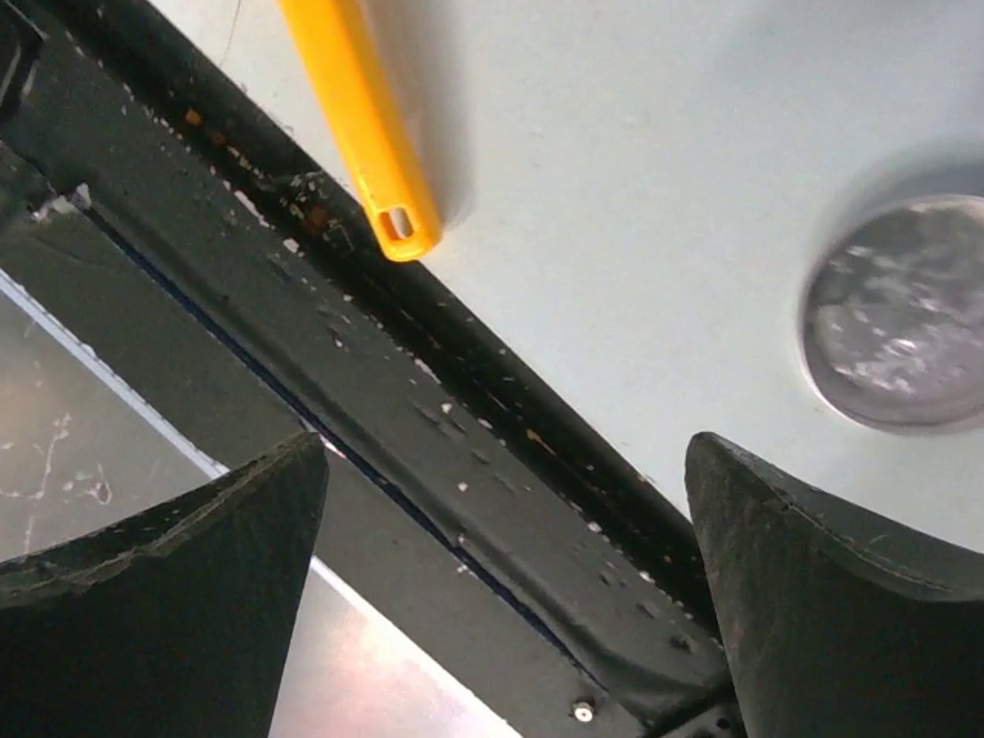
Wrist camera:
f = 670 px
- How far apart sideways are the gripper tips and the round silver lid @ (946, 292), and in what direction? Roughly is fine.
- 16 centimetres right
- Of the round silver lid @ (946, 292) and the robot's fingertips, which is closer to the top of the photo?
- the round silver lid @ (946, 292)
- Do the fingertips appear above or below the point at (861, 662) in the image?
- above
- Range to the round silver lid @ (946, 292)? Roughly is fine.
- 23 centimetres
